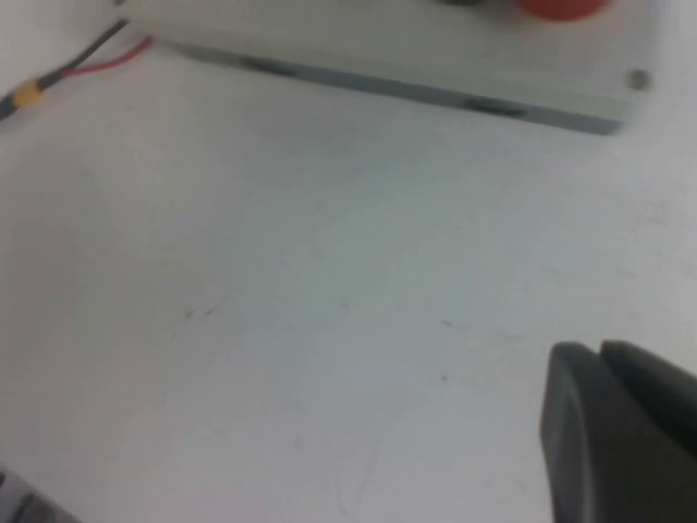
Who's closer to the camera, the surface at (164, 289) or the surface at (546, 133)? surface at (546, 133)
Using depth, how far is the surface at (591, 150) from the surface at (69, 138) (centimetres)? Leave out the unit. 25.0
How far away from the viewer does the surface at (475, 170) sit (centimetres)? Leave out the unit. 28.8
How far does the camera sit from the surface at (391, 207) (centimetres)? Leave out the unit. 29.7
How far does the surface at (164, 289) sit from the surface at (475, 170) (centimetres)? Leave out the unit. 15.8
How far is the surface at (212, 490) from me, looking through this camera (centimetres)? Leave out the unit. 31.9
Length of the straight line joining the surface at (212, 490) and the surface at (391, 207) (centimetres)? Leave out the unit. 16.1
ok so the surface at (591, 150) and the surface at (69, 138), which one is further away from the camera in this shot surface at (69, 138)
